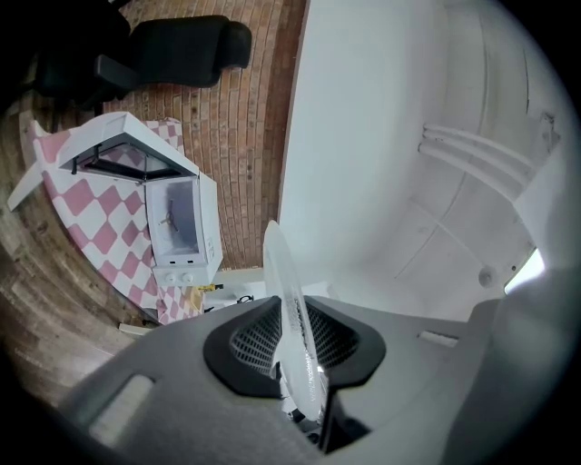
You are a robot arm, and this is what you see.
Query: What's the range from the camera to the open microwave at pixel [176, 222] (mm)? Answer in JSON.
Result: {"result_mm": 624}
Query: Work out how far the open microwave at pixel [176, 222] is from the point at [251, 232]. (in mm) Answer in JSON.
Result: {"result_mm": 767}
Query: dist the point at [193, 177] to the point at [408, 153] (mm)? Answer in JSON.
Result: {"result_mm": 1844}
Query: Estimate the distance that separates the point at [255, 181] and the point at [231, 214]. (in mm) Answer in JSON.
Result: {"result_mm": 375}
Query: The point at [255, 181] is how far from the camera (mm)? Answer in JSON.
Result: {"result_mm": 1048}
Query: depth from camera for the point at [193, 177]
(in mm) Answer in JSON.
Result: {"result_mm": 448}
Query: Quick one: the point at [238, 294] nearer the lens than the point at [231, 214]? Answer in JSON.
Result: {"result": false}
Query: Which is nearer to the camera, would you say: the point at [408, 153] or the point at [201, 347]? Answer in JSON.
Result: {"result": "point at [201, 347]"}
